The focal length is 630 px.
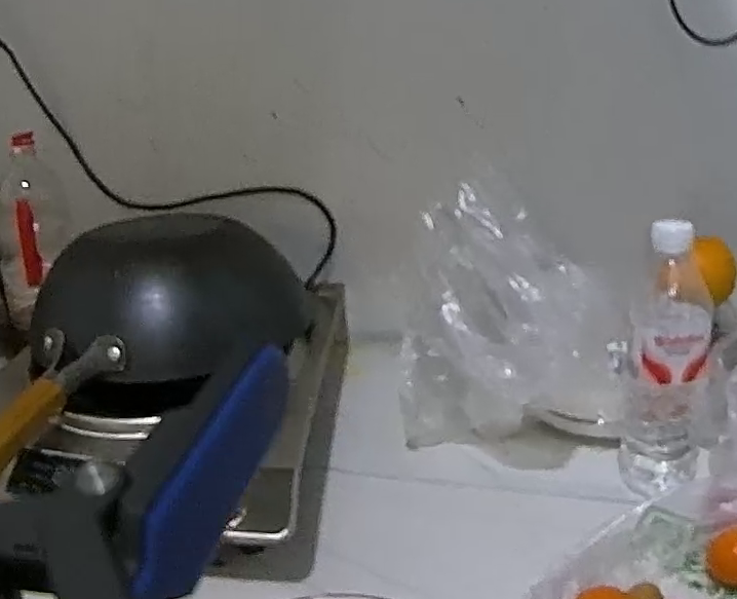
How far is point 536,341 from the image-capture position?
46.4 centimetres

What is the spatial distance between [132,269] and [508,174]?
1.458 ft

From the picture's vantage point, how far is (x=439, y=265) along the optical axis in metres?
0.545

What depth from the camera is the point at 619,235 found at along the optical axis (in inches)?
29.18

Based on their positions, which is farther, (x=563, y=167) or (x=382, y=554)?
(x=563, y=167)

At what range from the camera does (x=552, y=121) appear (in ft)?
2.304

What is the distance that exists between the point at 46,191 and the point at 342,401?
435 millimetres

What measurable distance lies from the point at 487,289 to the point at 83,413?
34.3 centimetres

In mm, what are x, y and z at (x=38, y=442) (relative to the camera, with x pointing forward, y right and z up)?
(451, -270, -124)

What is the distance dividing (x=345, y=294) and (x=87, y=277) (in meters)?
0.351

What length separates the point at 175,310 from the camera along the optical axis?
0.532 meters

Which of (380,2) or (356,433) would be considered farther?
(380,2)

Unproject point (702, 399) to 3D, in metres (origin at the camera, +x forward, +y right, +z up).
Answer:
(0.433, 0.250, -0.086)

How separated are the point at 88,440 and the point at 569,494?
15.22 inches

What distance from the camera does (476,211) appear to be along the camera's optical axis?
46.6 cm

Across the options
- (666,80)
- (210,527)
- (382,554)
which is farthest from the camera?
(666,80)

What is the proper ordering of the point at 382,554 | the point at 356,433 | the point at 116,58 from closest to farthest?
the point at 382,554 < the point at 356,433 < the point at 116,58

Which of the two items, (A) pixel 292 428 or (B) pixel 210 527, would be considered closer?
(B) pixel 210 527

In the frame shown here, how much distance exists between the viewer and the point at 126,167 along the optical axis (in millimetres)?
780

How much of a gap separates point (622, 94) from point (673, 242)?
35.0 centimetres

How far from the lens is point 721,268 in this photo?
626 millimetres

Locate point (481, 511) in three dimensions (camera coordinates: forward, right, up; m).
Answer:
(0.488, 0.083, -0.174)

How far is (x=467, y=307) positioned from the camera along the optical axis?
0.512 m
